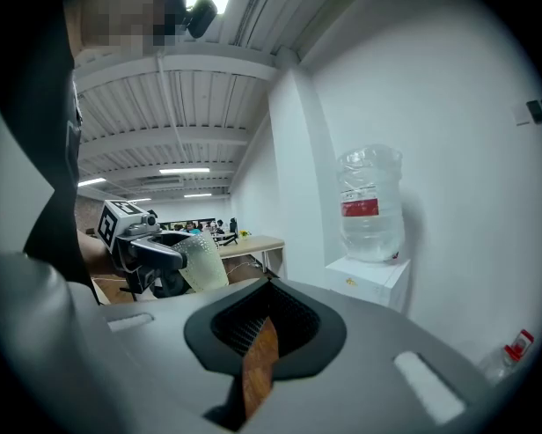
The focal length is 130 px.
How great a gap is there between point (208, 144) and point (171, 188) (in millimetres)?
2995

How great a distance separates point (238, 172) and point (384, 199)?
12.788 ft

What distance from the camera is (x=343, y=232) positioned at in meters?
0.541

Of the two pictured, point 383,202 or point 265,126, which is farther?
point 265,126

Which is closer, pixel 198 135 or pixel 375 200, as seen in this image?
pixel 375 200

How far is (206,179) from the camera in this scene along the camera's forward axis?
486.3 centimetres

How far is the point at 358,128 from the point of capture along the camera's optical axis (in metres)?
0.720

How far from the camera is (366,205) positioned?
427 millimetres

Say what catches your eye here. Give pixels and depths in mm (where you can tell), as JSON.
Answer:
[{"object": "dispenser", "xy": [371, 256], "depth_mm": 438}, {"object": "cup", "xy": [201, 261]}]

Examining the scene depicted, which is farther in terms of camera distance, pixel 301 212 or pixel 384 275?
pixel 301 212

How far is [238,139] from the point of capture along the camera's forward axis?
2544mm

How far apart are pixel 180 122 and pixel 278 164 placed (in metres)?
2.312

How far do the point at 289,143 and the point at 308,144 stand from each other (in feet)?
0.913

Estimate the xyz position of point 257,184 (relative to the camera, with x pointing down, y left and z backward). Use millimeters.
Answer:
(-639, 269, -2556)

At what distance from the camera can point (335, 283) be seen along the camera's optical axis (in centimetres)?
53.0

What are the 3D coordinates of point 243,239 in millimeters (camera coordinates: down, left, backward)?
(364, 458, -2159)

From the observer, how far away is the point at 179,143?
1995 mm

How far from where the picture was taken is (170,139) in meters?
1.901
